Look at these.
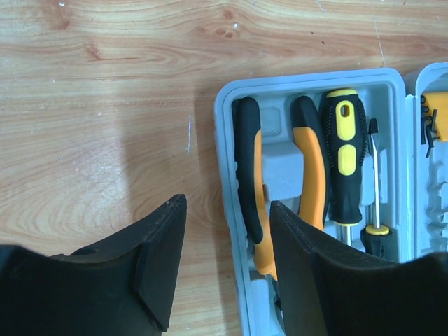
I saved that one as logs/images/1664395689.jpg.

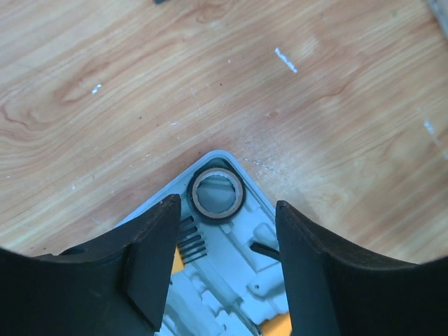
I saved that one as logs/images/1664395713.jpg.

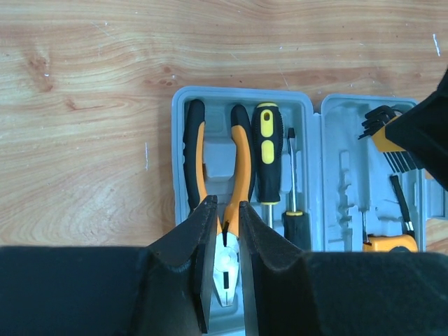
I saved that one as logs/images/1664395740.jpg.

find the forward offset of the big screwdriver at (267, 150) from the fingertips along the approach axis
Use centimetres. 7.3
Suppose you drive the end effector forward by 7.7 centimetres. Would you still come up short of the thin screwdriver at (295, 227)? no
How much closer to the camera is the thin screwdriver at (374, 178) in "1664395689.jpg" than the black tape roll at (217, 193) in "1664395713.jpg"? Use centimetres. 3.9
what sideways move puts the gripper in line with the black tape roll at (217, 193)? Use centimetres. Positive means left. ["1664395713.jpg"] 0.9
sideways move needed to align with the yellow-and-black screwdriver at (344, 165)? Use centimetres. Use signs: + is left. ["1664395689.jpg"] -6.8
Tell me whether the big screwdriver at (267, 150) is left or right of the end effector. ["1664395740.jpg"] right
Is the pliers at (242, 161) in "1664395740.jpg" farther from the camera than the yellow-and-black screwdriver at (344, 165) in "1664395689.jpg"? yes
